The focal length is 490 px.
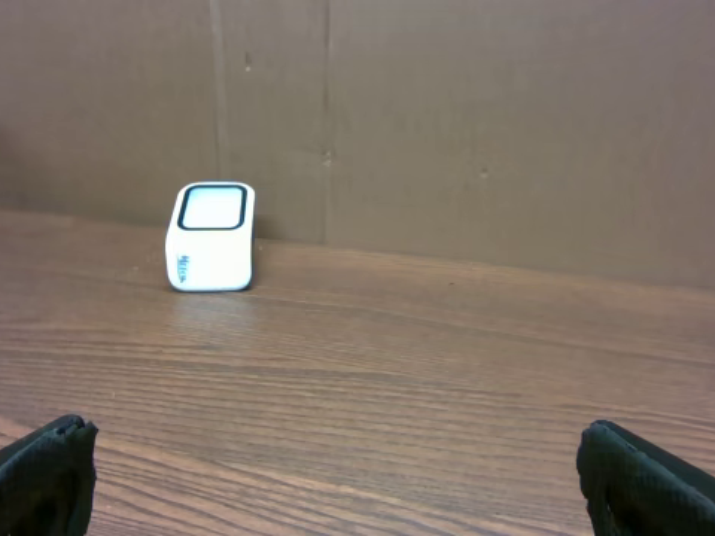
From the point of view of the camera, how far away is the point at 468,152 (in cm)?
57.1

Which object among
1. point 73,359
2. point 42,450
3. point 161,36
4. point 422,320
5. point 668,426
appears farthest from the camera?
point 161,36

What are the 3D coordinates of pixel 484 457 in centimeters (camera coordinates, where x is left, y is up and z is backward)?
(-8.7, -13.0, -33.1)

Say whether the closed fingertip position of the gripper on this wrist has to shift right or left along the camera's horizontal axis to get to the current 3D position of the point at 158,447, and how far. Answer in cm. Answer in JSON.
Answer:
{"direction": "left", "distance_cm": 13.4}

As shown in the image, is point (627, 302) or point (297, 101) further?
point (297, 101)

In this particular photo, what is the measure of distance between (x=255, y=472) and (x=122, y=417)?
115 millimetres

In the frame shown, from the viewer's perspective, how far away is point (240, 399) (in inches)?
14.66

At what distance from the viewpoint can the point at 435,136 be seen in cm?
57.1

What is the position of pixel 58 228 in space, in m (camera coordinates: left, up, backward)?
(0.422, 0.056, -0.670)

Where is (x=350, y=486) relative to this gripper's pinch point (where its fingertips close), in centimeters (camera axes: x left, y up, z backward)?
(0.2, -10.4, -21.1)

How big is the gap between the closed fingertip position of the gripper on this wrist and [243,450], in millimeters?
261

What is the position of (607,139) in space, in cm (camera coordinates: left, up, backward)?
(-27.6, 14.2, -53.5)

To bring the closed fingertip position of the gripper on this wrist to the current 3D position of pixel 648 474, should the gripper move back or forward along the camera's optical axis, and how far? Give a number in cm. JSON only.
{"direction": "back", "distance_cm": 2.0}

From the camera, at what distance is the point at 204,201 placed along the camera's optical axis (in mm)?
548

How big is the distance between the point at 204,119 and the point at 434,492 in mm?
522

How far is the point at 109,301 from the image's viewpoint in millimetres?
497

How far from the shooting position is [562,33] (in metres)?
0.50

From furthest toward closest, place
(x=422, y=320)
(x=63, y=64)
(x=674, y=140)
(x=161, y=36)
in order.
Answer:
(x=63, y=64) > (x=161, y=36) > (x=674, y=140) > (x=422, y=320)

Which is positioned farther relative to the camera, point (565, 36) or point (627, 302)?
point (627, 302)

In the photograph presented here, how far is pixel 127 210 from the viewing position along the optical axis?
2.311 ft

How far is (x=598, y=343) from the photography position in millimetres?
465

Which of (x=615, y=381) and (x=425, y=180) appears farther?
(x=425, y=180)

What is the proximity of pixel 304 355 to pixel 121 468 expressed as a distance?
0.551 feet

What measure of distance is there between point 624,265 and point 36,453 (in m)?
0.64

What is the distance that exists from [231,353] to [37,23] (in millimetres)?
536

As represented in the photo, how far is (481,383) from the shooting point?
404 millimetres

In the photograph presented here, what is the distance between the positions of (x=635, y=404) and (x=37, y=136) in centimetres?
80.7
